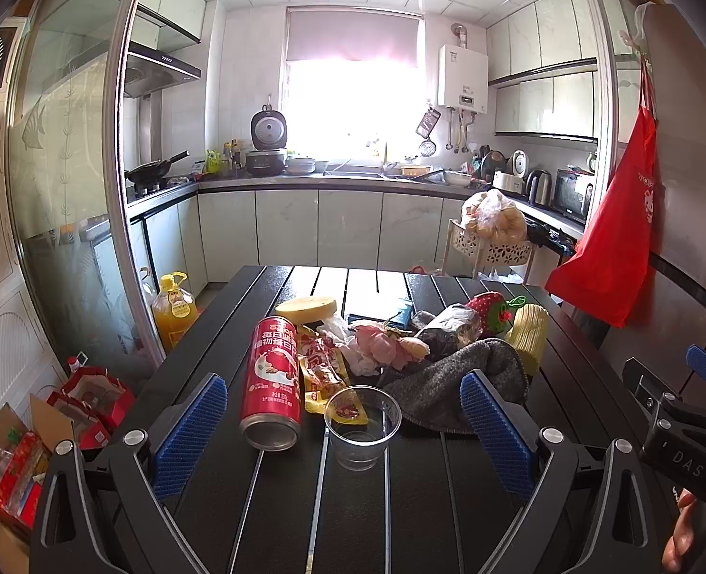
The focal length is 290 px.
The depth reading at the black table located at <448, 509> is 19 cm.
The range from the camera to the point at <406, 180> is 177 cm.
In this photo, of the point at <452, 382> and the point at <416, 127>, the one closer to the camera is the point at <452, 382>.
